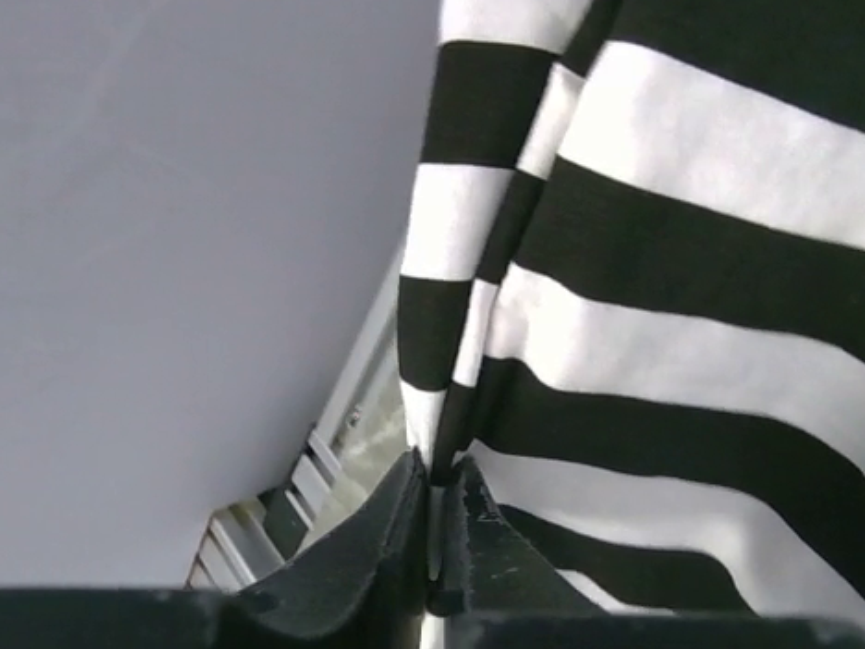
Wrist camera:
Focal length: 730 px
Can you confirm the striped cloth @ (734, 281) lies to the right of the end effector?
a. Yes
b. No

a

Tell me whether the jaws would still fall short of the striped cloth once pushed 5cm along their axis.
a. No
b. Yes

a

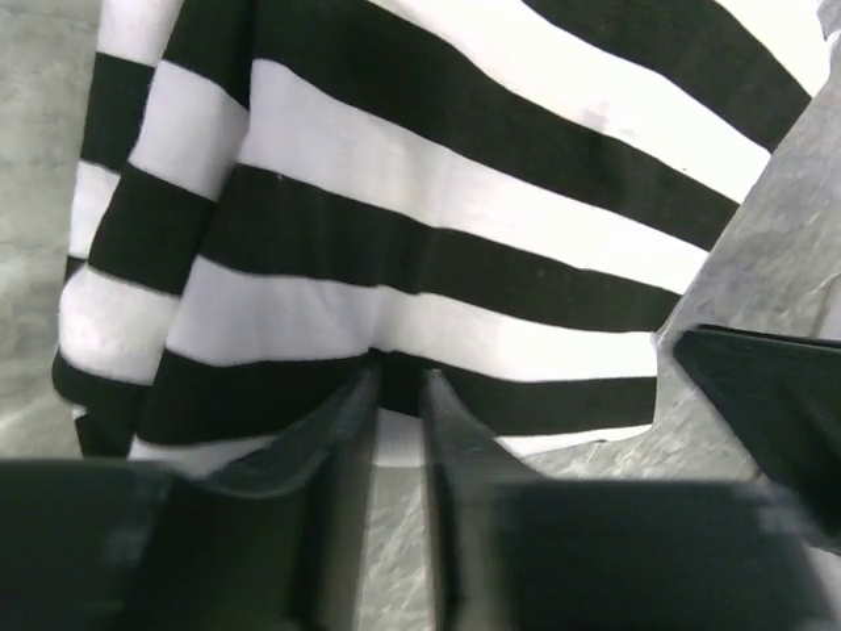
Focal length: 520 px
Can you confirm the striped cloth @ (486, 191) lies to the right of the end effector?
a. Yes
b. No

a

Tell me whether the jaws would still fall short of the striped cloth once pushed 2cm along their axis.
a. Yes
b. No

a

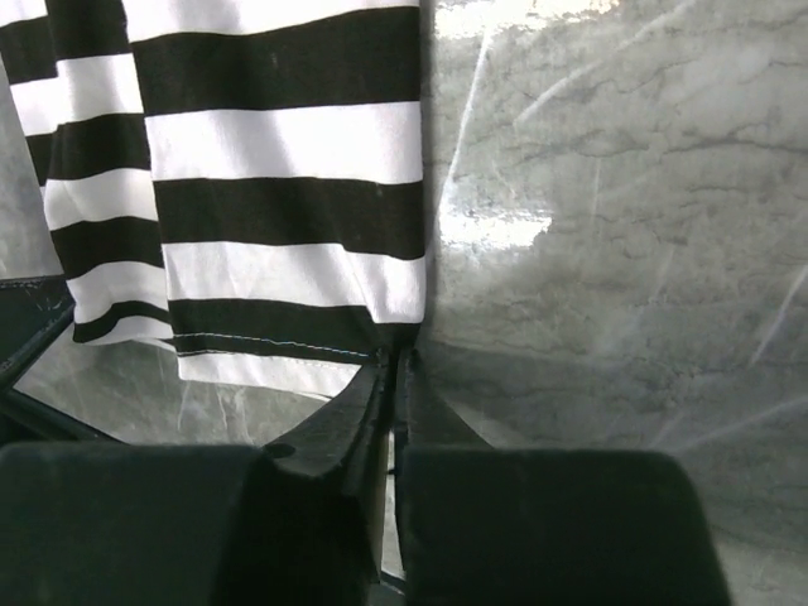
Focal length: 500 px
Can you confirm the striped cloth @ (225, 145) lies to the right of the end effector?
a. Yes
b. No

b

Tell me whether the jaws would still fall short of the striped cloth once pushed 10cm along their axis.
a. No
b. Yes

a

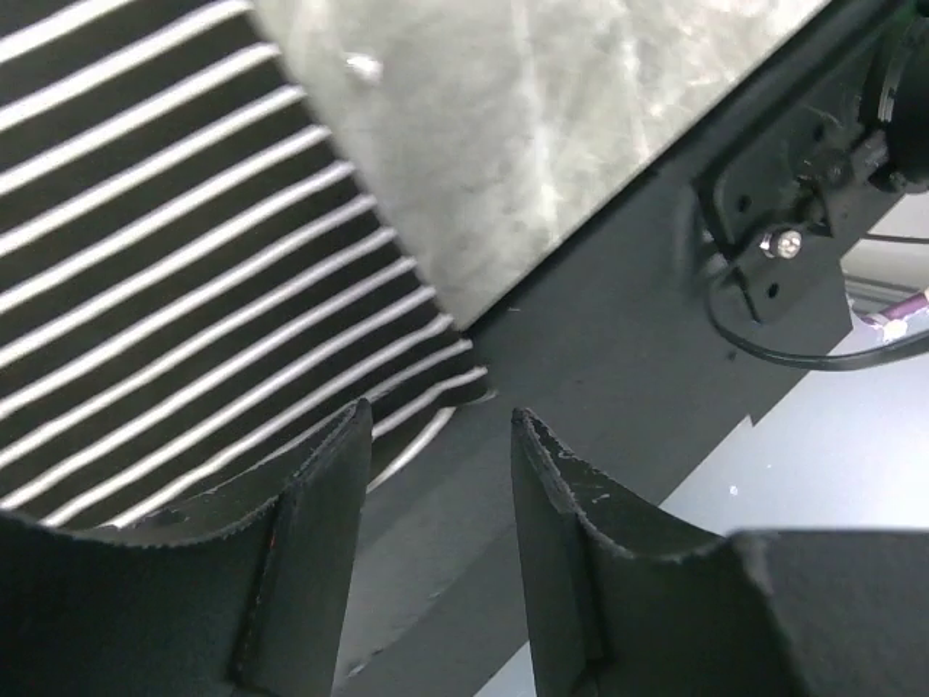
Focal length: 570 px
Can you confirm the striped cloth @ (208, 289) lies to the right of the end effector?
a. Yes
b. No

b

